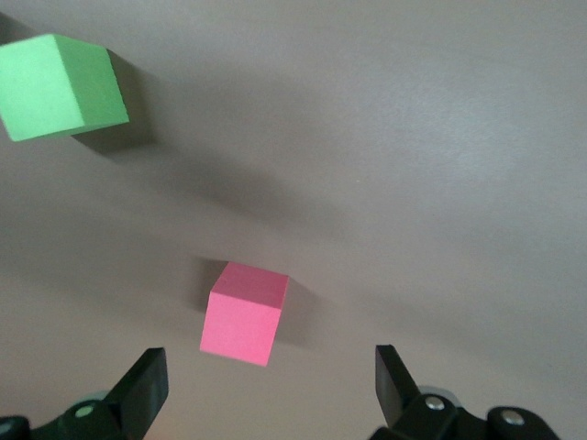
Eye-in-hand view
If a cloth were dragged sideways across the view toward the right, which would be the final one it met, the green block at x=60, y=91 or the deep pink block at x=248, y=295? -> the deep pink block
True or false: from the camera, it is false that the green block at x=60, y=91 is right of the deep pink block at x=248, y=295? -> true
